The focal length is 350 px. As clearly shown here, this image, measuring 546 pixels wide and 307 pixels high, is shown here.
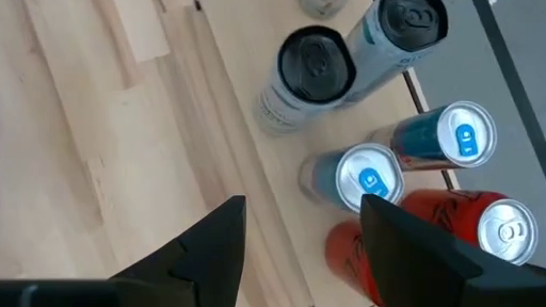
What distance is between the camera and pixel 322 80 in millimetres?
232

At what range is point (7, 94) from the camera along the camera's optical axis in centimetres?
38.4

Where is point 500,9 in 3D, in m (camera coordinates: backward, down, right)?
(-1.463, -0.624, 0.984)

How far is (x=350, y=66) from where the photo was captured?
0.23 metres

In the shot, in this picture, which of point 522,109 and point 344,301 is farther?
point 522,109

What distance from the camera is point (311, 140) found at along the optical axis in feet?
1.26

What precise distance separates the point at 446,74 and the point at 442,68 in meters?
0.03

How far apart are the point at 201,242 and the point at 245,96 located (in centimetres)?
31.9

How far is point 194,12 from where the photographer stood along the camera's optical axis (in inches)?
16.67

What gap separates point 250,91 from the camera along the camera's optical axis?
381 millimetres

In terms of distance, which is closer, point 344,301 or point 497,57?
point 344,301

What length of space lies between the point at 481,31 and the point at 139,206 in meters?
1.58

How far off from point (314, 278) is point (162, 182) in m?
0.20

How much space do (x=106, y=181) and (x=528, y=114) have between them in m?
1.66

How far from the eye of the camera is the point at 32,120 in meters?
0.39

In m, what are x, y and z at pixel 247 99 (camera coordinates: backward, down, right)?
(-0.379, -0.059, -0.027)

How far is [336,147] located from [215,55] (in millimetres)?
184

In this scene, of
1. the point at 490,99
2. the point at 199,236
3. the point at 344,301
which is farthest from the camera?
the point at 490,99

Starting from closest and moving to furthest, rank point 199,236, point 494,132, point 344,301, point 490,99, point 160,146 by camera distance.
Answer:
point 199,236 < point 494,132 < point 344,301 < point 160,146 < point 490,99

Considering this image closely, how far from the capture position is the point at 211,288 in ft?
0.21

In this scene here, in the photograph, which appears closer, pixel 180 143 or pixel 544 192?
pixel 180 143

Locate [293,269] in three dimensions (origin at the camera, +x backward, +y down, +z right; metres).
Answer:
(-0.415, 0.138, 0.025)

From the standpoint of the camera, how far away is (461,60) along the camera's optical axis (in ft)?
4.62
